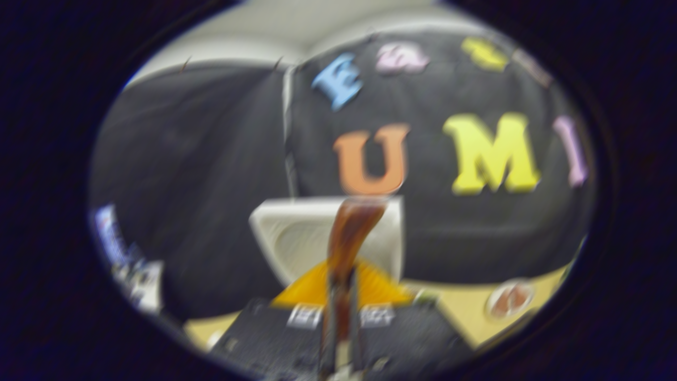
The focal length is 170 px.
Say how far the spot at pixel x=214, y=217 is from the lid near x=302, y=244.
approx. 78.8cm
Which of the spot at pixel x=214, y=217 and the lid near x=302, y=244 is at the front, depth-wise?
the lid near x=302, y=244
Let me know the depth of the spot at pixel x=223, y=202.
approx. 75.9cm
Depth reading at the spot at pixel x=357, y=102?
approx. 64.0cm
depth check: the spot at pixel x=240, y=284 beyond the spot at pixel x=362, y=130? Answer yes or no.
yes
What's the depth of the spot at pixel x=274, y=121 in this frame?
approx. 75.1cm
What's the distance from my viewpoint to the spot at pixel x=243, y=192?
approx. 81.7cm
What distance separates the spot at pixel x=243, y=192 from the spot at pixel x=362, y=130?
approx. 69.9cm
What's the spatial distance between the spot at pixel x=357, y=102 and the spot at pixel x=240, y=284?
approx. 127.1cm
